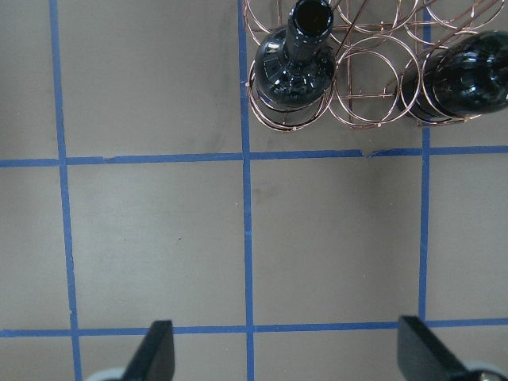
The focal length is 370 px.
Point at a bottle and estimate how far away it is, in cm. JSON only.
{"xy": [295, 61], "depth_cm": 28.5}
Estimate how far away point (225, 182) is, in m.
0.490
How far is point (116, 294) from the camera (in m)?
0.506
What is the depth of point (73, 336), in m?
0.513
